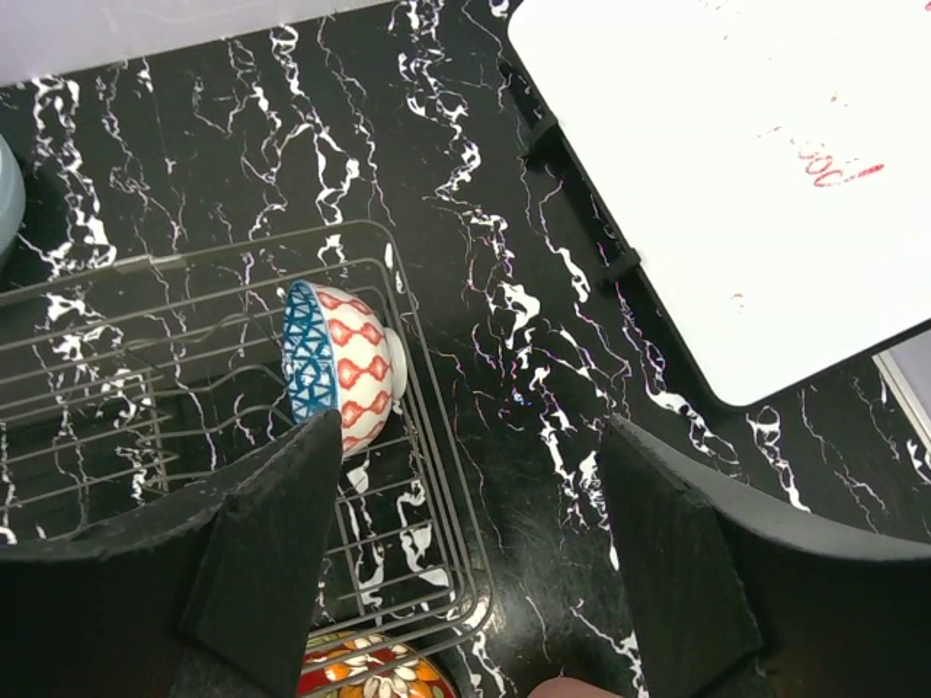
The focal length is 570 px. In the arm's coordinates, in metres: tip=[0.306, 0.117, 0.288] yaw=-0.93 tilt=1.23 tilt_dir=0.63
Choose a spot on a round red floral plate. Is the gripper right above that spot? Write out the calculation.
Round red floral plate: at (415, 676)
Spot straight below the gripper: (466, 518)
Gap right in the picture: about -0.033 m
Gap up in the picture: about -0.100 m
Picture right, in the arm's axes = (cos(yaw), sin(yaw)) = (cos(-0.93), sin(-0.93)) = (0.598, -0.802)
Picture up, in the arm's axes = (-sin(yaw), cos(yaw)) = (0.802, 0.598)
Move = gap right * picture right + gap up * picture up = -0.033 * (0.598, -0.802) + (-0.100) * (0.802, 0.598) = (-0.100, -0.033) m
Target = tip + move = (0.306, 0.117) + (-0.100, -0.033) = (0.206, 0.084) m
Distance to move = sqrt((-0.100)^2 + (-0.033)^2) = 0.105 m
Lined up (within 0.02 m)? 0.105 >= 0.02, so no
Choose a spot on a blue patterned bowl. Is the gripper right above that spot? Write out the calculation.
Blue patterned bowl: at (344, 362)
Spot straight below the gripper: (466, 518)
Gap right in the picture: about -0.065 m
Gap up in the picture: about 0.071 m
Picture right, in the arm's axes = (cos(yaw), sin(yaw)) = (cos(-0.93), sin(-0.93)) = (0.598, -0.802)
Picture up, in the arm's axes = (-sin(yaw), cos(yaw)) = (0.802, 0.598)
Move = gap right * picture right + gap up * picture up = -0.065 * (0.598, -0.802) + 0.071 * (0.802, 0.598) = (0.018, 0.095) m
Target = tip + move = (0.306, 0.117) + (0.018, 0.095) = (0.324, 0.212) m
Distance to move = sqrt(0.018^2 + 0.095^2) = 0.097 m
Lined up (within 0.02 m)? 0.097 >= 0.02, so no
